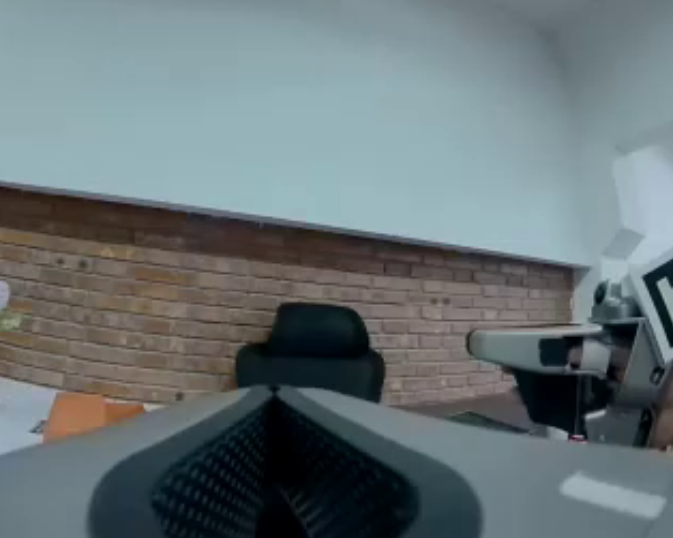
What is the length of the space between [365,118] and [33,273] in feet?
4.424

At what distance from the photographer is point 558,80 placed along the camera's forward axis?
1.898m

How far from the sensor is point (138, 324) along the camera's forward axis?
0.941m

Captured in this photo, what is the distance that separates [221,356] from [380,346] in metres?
0.608

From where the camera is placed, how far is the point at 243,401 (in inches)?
3.80

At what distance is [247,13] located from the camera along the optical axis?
1.024m

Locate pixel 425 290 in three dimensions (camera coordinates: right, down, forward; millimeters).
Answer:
(379, 94, 1397)

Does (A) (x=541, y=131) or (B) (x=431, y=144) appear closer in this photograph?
(B) (x=431, y=144)

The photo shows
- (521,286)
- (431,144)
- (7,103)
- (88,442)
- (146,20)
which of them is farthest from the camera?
(521,286)

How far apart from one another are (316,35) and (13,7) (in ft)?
4.228

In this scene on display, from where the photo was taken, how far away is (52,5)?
2.274ft

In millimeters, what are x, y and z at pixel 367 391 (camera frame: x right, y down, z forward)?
(114, 424, 1122)

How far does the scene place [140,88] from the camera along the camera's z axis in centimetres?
84.9

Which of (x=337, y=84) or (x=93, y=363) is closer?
(x=93, y=363)

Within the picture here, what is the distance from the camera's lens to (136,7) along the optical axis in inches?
33.05

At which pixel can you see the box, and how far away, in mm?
(95,416), 622 mm

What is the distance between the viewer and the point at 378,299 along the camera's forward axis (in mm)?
1303

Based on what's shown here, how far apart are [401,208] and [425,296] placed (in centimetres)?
40.8
